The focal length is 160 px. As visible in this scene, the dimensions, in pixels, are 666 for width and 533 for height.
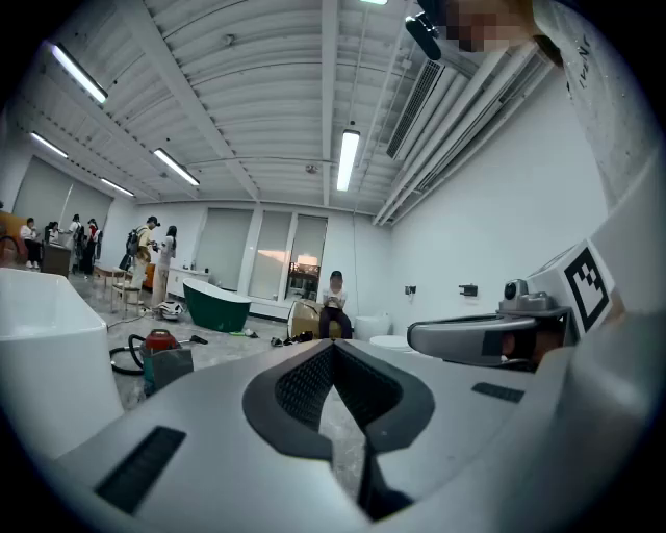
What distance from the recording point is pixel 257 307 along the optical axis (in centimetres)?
334.1

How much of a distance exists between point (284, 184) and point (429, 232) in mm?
2981

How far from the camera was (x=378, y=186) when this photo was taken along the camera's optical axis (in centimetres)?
276.6

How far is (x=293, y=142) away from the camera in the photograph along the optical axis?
6.478 ft

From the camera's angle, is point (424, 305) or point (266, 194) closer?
point (424, 305)

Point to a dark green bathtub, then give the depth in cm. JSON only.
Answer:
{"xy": [218, 307], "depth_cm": 200.2}

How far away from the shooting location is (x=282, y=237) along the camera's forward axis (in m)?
3.704

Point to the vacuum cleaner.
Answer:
(158, 341)

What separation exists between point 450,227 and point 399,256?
147.0cm

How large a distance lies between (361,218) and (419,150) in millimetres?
2244

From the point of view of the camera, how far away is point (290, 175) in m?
2.810

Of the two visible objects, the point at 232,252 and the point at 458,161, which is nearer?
the point at 458,161

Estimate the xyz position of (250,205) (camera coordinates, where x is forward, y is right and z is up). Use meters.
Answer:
(3.696, -2.096, 1.535)

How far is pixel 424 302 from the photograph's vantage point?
2.008m

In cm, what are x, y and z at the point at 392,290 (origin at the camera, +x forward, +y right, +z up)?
(314.5, 131.8, -56.8)

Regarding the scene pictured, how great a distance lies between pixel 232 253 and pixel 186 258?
4.664 feet

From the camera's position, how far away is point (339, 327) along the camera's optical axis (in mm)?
2126

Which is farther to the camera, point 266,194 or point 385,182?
point 266,194

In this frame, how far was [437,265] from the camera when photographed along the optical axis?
182.7 centimetres
